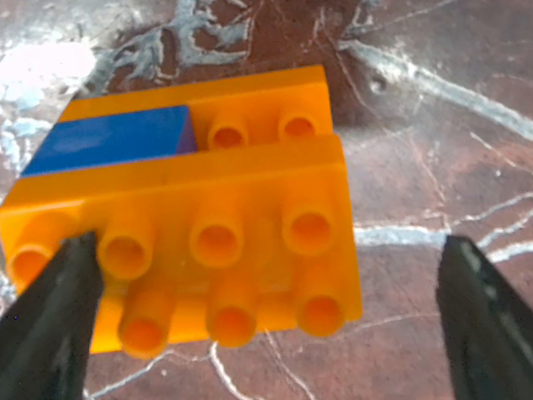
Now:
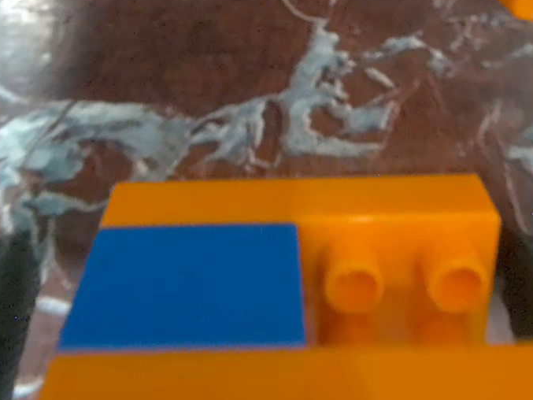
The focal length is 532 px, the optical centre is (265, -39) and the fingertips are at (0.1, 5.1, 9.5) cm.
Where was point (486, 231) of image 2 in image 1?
[317, 94]
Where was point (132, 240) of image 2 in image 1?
[75, 125]
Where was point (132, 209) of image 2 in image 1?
[76, 111]
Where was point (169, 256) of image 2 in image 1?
[95, 130]
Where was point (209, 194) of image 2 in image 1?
[130, 98]
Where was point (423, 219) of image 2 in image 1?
[273, 91]
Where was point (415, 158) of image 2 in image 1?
[273, 59]
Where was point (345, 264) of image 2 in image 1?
[219, 125]
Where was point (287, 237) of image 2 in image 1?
[180, 112]
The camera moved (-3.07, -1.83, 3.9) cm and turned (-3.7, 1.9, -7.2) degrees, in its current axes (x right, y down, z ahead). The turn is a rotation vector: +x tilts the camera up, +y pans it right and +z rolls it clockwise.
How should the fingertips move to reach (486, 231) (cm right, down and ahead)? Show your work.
Same point in image 1: (317, 94)
Lens distortion: small
With the camera's turn undone = (317, 94) rotated by (3.7, -1.9, 7.2) degrees = (284, 62)
Disparity in x = 284 - 486 = -202 px
Pixels from centre = 284 - 265 = 19 px
Depth = (focal length · move right - pixels from centre · move ahead) / disparity = (532 · (-3.07) - 19 · 3.9) / (-202) = (-1633.24 - 74.1) / (-202) = -1707.34 / (-202) = 8.5 cm
Right of the camera ≈ 3.5 cm
Down from the camera ≈ 4.0 cm
Offset = (right, down, depth) - fingertips = (3.5, 4.0, 8.5) - (0.1, 5.1, 9.5) = (3.4, -1.1, -1.0) cm
Between the fingers? maybe
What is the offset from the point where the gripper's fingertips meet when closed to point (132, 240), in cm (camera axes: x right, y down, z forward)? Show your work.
Same point in image 1: (75, 125)
Lens distortion: small
With the camera's turn undone = (75, 125) rotated by (3.7, -1.9, 7.2) degrees = (41, 64)
Disparity in y = 64 - 240 = -176 px
Pixels from centre = 64 - (-39) = 103 px
Depth = (focal length · move down - pixels from centre · move ahead) / disparity = (532 · (-1.83) - 103 · 3.9) / (-176) = (-973.56 - 401.7) / (-176) = -1375.26 / (-176) = 7.8 cm
Right of the camera ≈ -2.0 cm
Down from the camera ≈ 3.8 cm
Offset = (right, down, depth) - fingertips = (-2.0, 3.8, 7.8) - (0.1, 5.1, 9.5) = (-2.1, -1.3, -1.7) cm
Between the fingers? no
